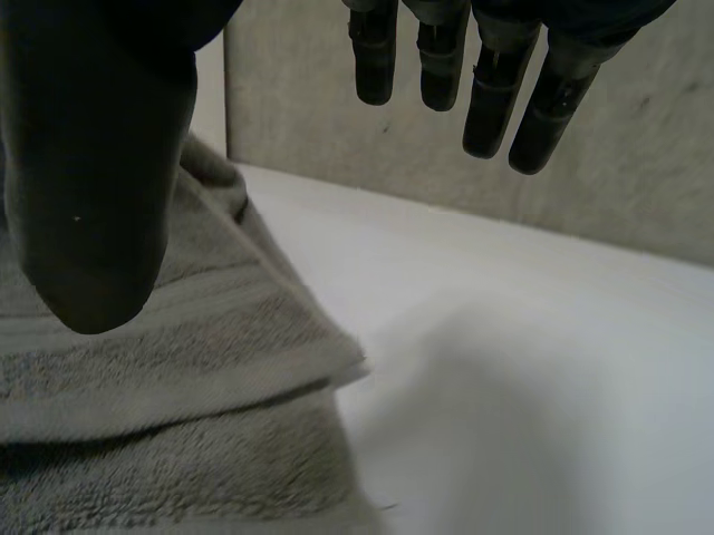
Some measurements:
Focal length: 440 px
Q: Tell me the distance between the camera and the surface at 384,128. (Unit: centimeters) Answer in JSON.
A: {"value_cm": 63.3}
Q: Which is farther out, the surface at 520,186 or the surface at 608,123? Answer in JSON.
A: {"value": "surface at 520,186"}
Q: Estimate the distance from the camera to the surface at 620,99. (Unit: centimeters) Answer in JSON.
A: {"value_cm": 45.1}
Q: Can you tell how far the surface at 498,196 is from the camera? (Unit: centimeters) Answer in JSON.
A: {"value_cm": 55.6}
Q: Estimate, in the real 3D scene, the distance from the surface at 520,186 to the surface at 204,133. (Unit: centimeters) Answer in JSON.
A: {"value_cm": 57.7}
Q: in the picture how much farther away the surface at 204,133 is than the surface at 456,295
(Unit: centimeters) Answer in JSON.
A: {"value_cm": 48.9}
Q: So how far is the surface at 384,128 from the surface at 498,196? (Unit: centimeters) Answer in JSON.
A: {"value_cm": 19.3}
